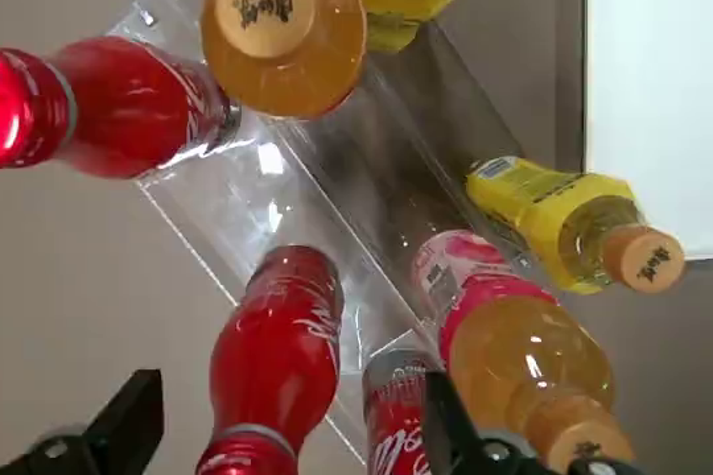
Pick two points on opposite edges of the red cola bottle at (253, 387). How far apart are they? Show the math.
Actual size: about 4.4 cm
Edge pixels: (210, 380), (331, 401)
Apparent size = sqrt((331 - 210)^2 + (401 - 380)^2) = 123 px
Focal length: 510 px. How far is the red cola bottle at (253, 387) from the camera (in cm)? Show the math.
Distance = focal length * actual size / apparent size = 510 * 4.4 / 123 = 18.2 cm
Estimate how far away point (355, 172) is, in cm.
44.8
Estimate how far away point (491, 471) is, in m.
0.09
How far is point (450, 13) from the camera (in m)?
0.42
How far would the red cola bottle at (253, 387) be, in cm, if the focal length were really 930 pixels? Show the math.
Distance = focal length * actual size / apparent size = 930 * 4.4 / 123 = 33.3 cm
